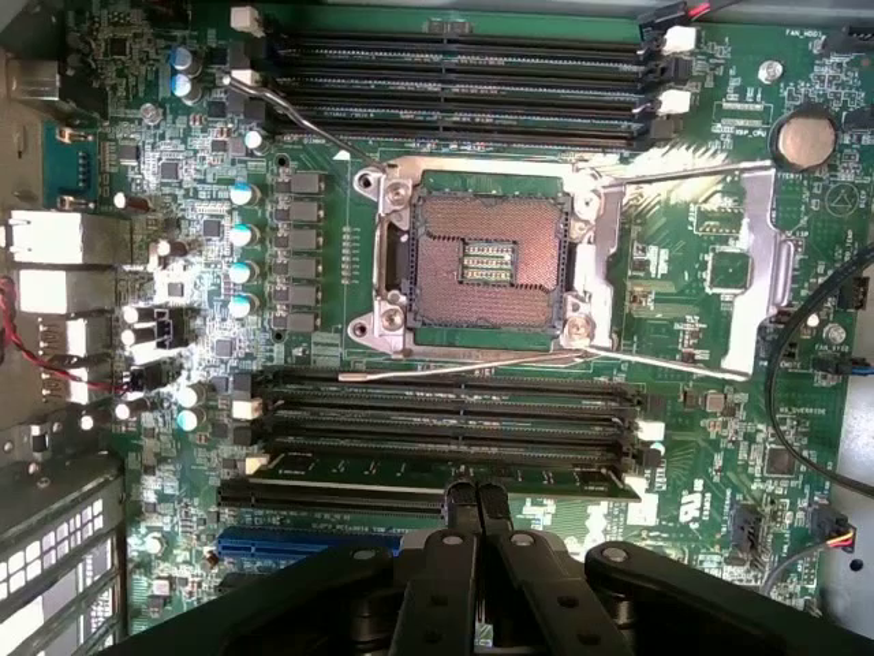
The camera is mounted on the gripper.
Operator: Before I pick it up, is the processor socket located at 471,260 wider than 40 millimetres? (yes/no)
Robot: Yes.
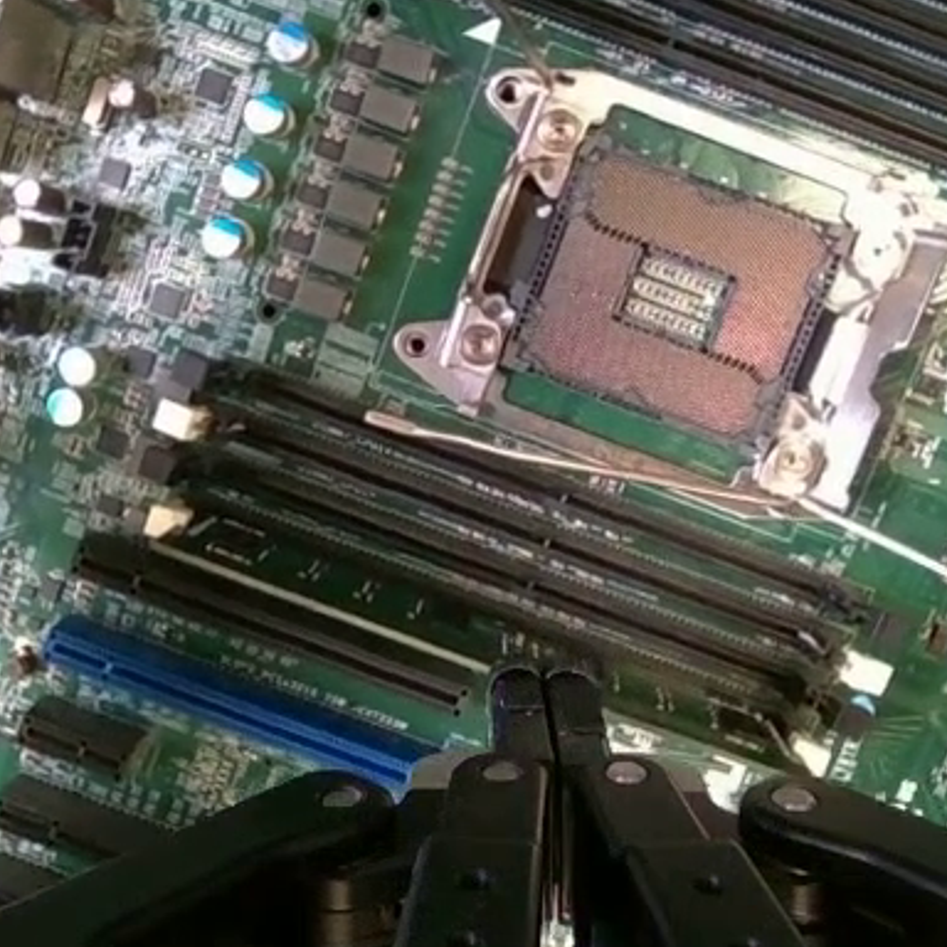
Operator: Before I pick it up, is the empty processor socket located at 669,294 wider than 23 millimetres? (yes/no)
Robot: Yes.
